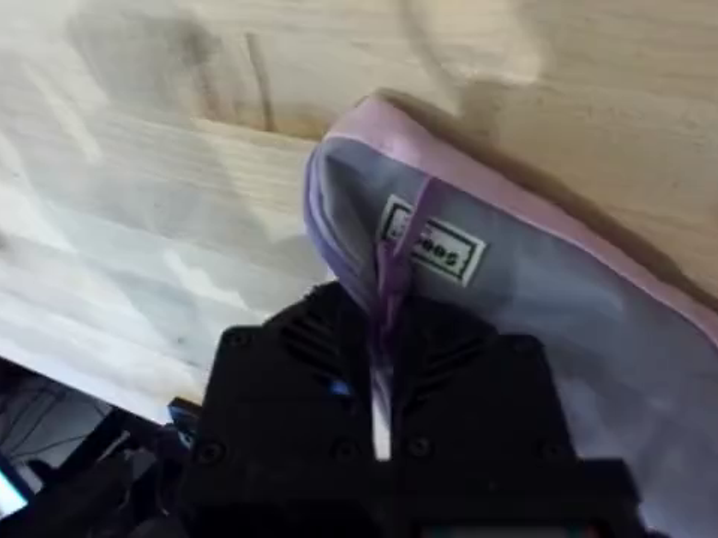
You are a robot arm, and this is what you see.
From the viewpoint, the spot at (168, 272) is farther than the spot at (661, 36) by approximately 8.1 inches.
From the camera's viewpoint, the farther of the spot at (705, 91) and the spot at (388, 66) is the spot at (388, 66).
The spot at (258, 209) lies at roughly 11.7 inches from the camera.
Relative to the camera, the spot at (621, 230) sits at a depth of 8.4 inches.
